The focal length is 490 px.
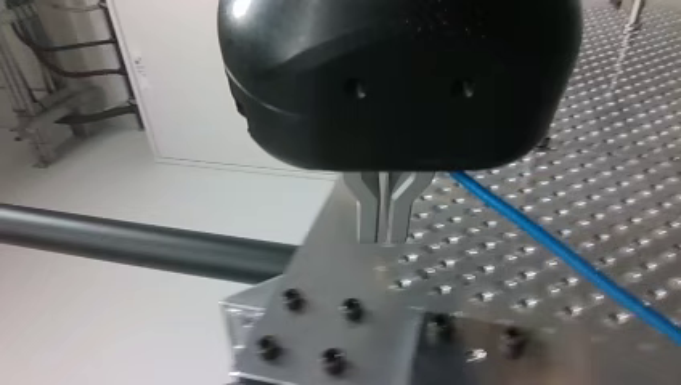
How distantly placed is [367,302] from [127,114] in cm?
195.1

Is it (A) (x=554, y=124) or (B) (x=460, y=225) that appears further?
(A) (x=554, y=124)

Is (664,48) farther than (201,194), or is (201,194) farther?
(201,194)

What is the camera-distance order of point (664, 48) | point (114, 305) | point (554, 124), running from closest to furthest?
point (554, 124), point (664, 48), point (114, 305)

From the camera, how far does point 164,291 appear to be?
1.251 metres

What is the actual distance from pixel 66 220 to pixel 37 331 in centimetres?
101.3

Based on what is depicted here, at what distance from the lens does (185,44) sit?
1.456 metres

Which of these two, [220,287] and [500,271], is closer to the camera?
[500,271]

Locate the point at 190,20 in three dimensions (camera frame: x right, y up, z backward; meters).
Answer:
(-0.446, 0.539, -1.404)

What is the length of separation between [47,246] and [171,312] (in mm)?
893

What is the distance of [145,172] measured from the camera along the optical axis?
66.74 inches

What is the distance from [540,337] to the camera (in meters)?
0.216

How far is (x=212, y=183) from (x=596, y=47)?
129.8cm

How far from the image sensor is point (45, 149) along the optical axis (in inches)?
69.67

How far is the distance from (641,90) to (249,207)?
120.1cm

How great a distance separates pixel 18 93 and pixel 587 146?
1.859 meters

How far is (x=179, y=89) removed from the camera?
5.104 feet

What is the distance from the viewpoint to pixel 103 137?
6.364 feet

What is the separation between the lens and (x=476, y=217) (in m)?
0.292

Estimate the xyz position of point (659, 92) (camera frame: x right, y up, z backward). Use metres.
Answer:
(0.275, 0.102, -0.430)

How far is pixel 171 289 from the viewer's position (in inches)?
49.35

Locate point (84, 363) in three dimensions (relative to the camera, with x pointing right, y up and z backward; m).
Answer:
(-0.579, -0.345, -1.084)

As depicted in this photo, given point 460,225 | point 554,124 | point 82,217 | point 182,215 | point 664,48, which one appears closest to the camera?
point 460,225
